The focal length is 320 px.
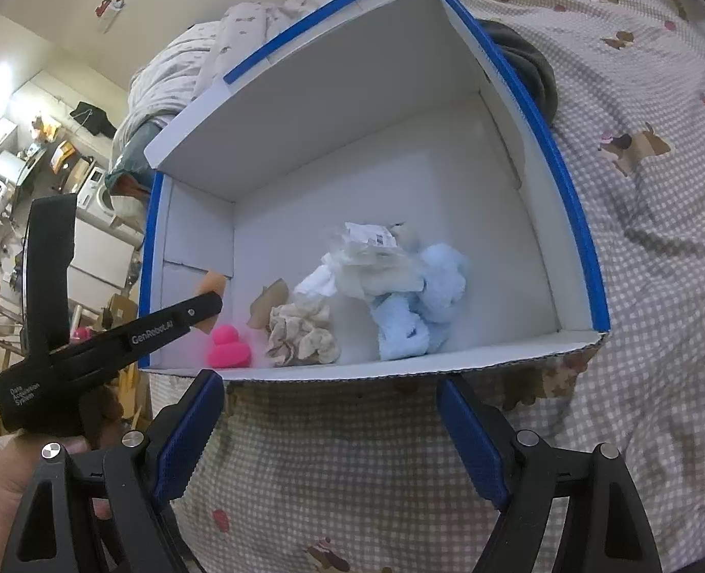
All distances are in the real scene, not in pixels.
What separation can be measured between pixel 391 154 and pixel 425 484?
0.271m

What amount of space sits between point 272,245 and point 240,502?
268 mm

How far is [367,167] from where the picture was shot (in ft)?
0.941

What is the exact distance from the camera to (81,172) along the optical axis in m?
2.032

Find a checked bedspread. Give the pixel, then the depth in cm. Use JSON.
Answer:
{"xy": [335, 474], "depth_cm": 21.0}

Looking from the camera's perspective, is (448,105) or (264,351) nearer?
(448,105)

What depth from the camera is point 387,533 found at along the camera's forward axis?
164mm

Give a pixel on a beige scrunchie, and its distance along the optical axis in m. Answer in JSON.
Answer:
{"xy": [302, 336], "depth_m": 0.264}

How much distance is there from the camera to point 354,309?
266 mm

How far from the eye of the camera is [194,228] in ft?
1.079

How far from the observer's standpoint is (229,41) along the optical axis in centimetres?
72.3

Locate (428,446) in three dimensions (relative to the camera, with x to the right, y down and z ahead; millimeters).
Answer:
(53, 107, 188)

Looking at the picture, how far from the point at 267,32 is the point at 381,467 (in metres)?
1.197

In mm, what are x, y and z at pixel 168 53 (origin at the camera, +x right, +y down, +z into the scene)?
(-671, -885, 784)

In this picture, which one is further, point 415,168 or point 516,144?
point 415,168

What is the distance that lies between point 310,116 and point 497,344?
24.9 centimetres

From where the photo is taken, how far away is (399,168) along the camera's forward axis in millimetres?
267

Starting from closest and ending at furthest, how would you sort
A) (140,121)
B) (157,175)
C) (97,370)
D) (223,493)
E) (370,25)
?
(97,370) < (370,25) < (223,493) < (157,175) < (140,121)

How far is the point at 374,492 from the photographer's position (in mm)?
188
